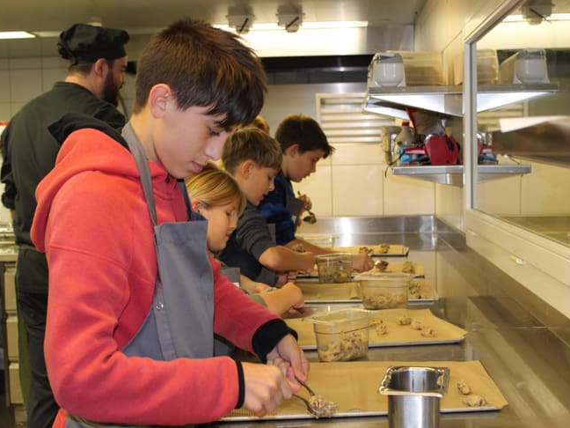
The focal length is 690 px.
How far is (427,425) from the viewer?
94cm

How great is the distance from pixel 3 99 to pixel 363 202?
2.55 meters

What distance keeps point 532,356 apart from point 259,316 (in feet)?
1.94

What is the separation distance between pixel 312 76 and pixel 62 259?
12.1 ft

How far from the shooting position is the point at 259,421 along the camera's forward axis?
1.09 metres

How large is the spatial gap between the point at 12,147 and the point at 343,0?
197 centimetres

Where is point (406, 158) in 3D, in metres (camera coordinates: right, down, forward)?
(0.45, -0.21, 2.56)

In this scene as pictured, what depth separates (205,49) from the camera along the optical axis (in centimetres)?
93

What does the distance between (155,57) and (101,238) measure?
0.30 meters

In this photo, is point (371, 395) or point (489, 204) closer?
point (371, 395)

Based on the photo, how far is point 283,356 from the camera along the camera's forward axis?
1.12 m

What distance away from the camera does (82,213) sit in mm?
777

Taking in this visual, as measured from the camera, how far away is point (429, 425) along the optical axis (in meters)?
0.94

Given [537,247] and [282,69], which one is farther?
[282,69]

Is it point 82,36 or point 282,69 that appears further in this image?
point 282,69

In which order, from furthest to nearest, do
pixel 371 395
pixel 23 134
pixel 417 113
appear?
pixel 417 113, pixel 23 134, pixel 371 395

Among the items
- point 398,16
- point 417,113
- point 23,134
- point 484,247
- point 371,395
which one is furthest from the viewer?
point 398,16

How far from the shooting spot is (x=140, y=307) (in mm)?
887

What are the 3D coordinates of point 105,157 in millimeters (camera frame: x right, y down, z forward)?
(-222, -70, 857)

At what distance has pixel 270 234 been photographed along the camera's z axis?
2.25 metres

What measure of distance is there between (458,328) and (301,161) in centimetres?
128

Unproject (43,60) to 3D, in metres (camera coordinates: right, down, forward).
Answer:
(-1.64, -1.04, 4.71)

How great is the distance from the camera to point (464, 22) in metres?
2.43
